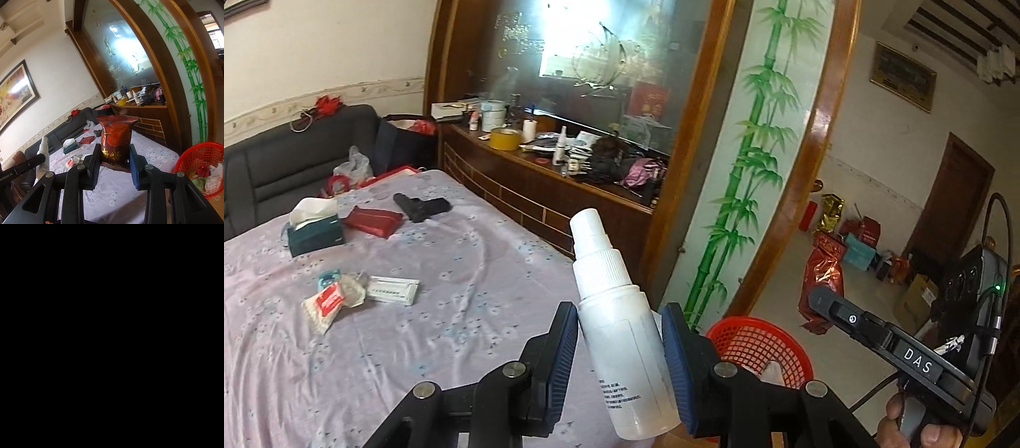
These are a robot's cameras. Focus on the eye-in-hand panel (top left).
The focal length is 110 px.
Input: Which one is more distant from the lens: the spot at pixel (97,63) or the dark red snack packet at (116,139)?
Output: The spot at pixel (97,63)
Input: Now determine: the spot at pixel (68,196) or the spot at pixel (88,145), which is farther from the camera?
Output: The spot at pixel (88,145)
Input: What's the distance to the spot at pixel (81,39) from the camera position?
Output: About 141 centimeters
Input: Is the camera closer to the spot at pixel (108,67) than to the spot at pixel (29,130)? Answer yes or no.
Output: Yes
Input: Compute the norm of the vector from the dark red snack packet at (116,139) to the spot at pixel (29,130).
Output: About 242 centimeters
